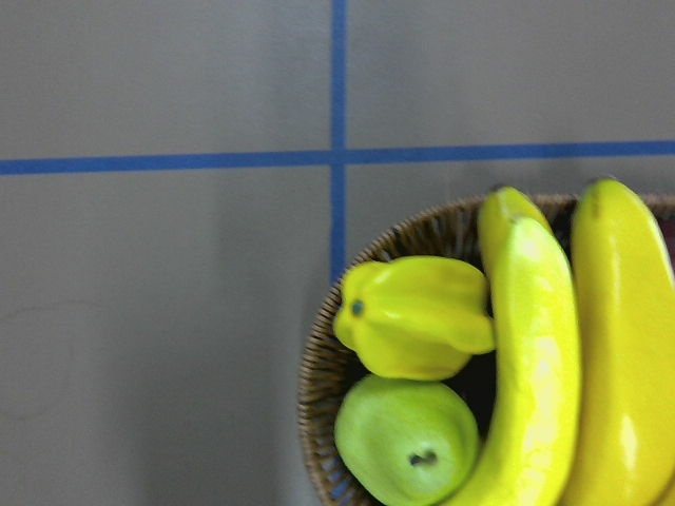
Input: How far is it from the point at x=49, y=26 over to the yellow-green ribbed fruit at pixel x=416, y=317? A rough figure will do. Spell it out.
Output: Three hundred fifteen millimetres
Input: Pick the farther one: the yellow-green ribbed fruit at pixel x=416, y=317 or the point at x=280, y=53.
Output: The point at x=280, y=53
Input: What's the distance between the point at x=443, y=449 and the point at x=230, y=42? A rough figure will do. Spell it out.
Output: Two hundred eighty-four millimetres
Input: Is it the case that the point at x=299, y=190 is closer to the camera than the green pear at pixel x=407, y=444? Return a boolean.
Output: False
